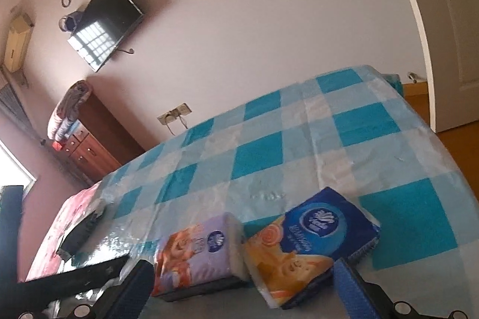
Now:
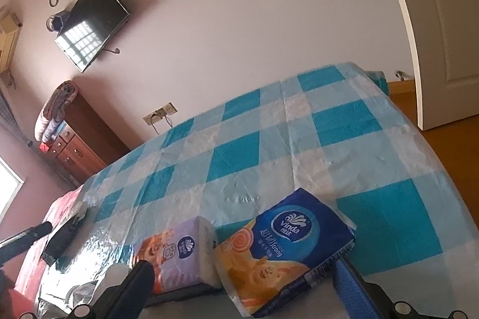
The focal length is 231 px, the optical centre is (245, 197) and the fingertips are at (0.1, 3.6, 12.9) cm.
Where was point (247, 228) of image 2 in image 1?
[276, 224]
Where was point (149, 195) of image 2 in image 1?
[171, 192]
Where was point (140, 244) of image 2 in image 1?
[166, 240]
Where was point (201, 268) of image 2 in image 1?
[231, 261]
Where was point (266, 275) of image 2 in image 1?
[295, 268]
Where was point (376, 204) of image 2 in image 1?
[396, 202]
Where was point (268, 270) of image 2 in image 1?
[297, 263]
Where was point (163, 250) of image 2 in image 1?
[191, 244]
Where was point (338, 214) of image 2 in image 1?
[363, 211]
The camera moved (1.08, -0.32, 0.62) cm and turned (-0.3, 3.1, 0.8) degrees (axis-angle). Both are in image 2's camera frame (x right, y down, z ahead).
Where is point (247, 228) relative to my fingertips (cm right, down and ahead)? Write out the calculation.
In image 1: (276, 224)
Lens distortion: small
Corrected for the turn = (276, 224) rotated by (0.3, -3.1, -0.8) degrees = (264, 222)
Parallax in x = 264 − 247 = 17 px
Pixels from centre = 264 − 245 = 19 px
Depth = (focal length × move right − pixels from centre × move ahead) ÷ parallax = (231 × 1.08 − 19 × 0.62) ÷ 17 = (249.48 − 11.78) ÷ 17 = 237.7 ÷ 17 = 14.0 cm
Right of the camera = (x − centre x) × depth ÷ focal length = (247 − 245) × 14.0 ÷ 231 = 0.1 cm
Down from the camera = (y − centre y) × depth ÷ focal length = (228 − 197) × 14.0 ÷ 231 = 1.9 cm
Offset = (right, down, depth) − fingertips = (0.1, 1.9, 14.0) − (0.1, 3.6, 12.9) = (0.0, -1.7, 1.1) cm
Between the fingers? maybe
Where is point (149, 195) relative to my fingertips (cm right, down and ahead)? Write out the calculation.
In image 1: (171, 192)
Lens distortion: small
Corrected for the turn = (171, 192) rotated by (0.3, -3.1, -0.8) degrees = (157, 192)
Parallax in x = 157 − 149 = 8 px, too small to triangulate
Depth ≈ 26.1 cm
Right of the camera ≈ -11.6 cm
Down from the camera ≈ -0.3 cm
Offset = (right, down, depth) − fingertips = (-11.6, -0.3, 26.1) − (0.1, 3.6, 12.9) = (-11.7, -3.9, 13.2) cm
Between the fingers? no
